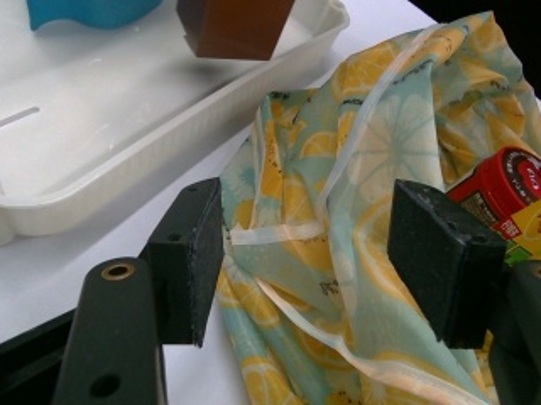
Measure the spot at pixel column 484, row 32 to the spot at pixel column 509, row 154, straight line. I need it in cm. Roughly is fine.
Looks like 8 centimeters.
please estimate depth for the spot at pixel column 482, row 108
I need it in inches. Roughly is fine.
Depth: 11 inches.
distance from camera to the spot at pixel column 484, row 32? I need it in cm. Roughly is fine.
I'd say 22 centimeters.
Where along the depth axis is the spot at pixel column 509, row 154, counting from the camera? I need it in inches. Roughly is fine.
9 inches, roughly.
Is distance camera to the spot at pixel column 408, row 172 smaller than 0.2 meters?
Yes.
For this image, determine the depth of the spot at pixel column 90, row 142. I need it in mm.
I'd say 206 millimeters.
